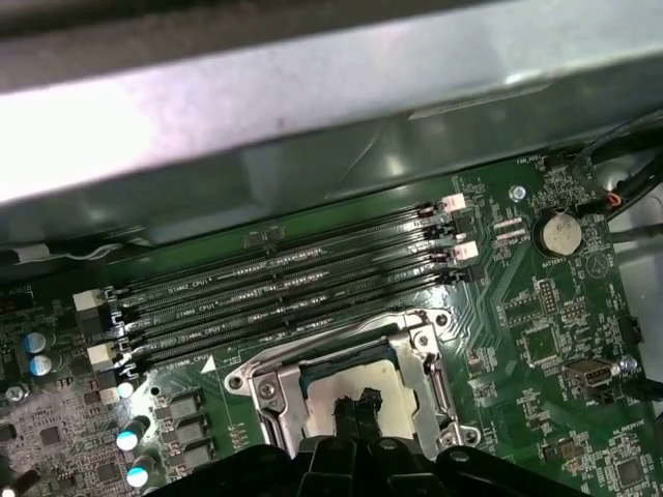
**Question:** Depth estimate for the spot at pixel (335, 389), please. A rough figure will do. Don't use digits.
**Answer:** seventeen centimetres

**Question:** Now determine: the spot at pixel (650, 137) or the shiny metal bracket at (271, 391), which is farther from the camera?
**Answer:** the spot at pixel (650, 137)

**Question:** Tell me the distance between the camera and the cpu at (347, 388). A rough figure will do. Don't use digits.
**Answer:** seventeen centimetres

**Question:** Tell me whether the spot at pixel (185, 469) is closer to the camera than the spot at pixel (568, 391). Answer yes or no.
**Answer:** yes

